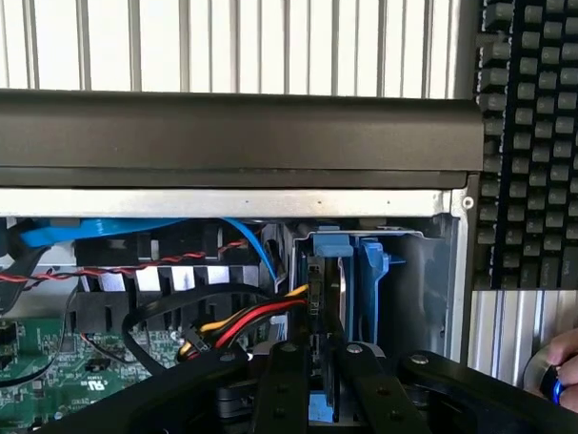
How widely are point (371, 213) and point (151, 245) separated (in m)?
0.126

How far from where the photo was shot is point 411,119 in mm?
151

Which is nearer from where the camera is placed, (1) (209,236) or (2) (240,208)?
(2) (240,208)

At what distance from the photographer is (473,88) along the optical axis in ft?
1.004

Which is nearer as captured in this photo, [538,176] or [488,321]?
[538,176]

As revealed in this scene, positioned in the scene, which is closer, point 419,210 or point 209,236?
point 419,210

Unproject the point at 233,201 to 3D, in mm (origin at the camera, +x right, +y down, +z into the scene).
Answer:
(-22, -6, 146)

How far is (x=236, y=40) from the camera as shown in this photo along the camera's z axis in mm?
305

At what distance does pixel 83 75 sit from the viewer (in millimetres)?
297

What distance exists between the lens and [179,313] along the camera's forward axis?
0.228 meters

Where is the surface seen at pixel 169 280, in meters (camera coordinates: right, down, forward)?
(-0.071, 0.038, 0.222)

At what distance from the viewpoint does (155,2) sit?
297 millimetres

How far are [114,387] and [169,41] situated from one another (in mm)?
287

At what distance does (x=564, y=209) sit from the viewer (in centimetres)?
31.4

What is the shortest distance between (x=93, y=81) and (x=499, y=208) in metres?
0.345

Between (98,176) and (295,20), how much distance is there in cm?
23.5

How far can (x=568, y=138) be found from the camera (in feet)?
1.012
